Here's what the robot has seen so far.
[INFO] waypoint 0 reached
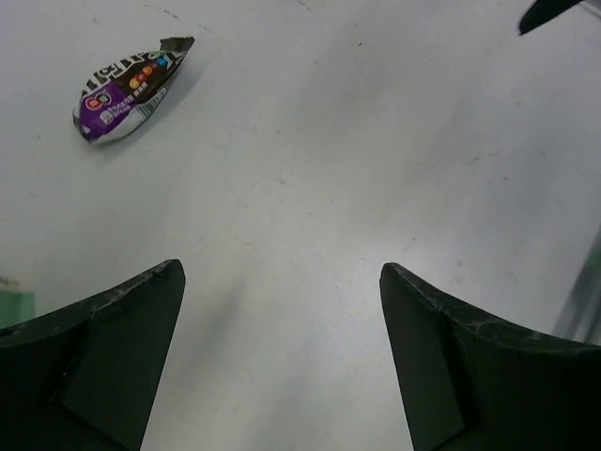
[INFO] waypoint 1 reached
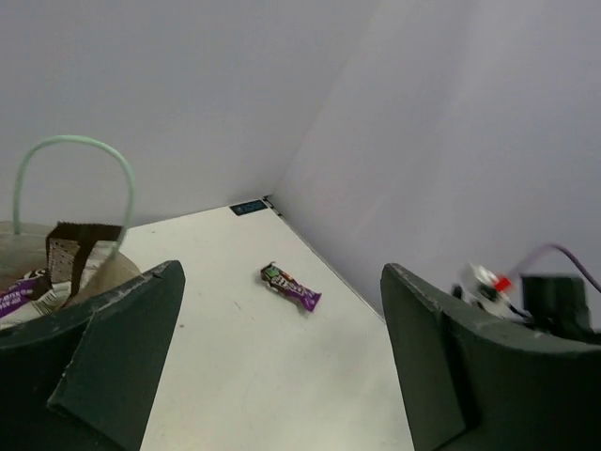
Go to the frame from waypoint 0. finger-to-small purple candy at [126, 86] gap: 0.242 metres.
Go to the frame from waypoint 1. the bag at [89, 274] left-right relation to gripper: Left.
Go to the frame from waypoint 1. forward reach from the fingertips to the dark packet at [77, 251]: 0.079 metres.
